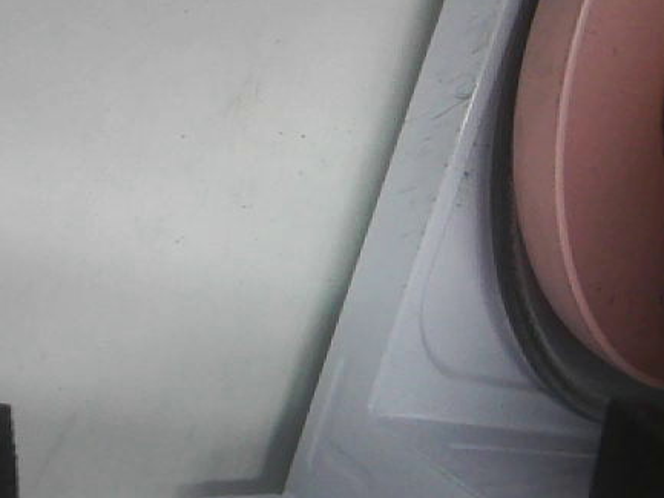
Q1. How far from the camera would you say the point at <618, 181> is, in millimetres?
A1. around 284 millimetres

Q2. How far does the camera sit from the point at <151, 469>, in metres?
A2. around 0.257 metres

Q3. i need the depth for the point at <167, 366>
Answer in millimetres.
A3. around 252 millimetres

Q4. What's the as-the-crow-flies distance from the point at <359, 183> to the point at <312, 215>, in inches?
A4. around 0.9 inches

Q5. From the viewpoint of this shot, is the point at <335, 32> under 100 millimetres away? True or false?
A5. false

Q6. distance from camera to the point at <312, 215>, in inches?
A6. around 10.7 inches

